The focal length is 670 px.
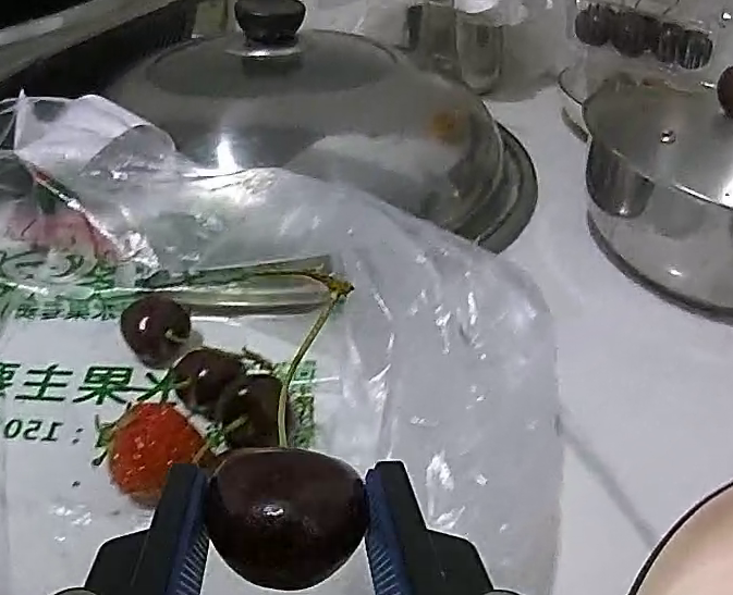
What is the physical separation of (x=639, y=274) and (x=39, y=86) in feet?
1.26

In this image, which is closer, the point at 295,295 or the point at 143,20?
the point at 295,295

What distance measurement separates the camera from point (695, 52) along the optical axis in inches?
15.65

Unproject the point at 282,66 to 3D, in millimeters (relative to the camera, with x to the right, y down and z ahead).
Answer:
(-46, -132, 366)

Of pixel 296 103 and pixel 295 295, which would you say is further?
pixel 296 103

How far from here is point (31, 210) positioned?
29.3cm

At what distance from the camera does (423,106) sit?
0.36m

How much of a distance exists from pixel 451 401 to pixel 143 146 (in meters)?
0.18

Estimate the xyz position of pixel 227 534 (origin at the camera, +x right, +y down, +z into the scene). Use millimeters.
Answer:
(-23, 41, 108)

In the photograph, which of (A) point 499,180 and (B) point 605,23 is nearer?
(A) point 499,180

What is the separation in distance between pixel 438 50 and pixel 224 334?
325 mm

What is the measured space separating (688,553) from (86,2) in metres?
0.50

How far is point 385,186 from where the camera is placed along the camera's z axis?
0.34 m

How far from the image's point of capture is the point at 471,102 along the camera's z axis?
1.278ft

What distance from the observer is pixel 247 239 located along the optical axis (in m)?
0.25

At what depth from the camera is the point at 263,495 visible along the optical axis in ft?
0.36

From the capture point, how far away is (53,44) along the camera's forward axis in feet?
1.29
